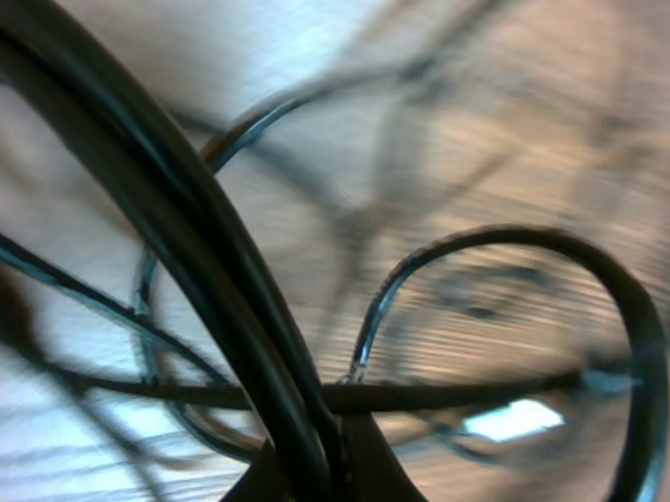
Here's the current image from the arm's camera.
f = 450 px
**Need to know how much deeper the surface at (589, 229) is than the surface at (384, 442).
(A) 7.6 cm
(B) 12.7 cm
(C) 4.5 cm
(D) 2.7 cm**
B

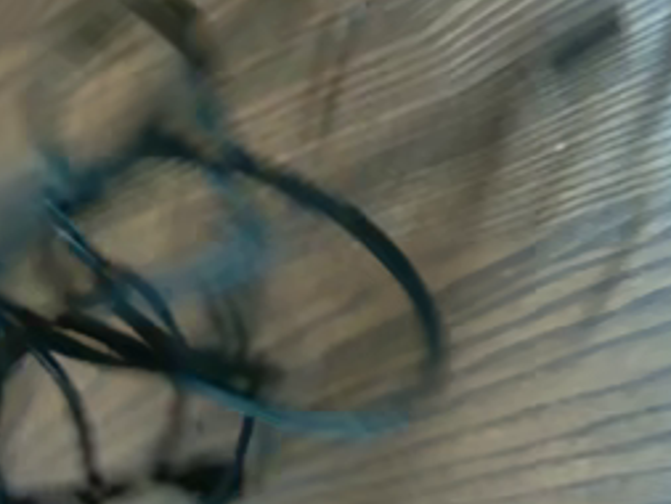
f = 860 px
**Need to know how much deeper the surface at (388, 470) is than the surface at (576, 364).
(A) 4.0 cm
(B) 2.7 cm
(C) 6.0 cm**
C

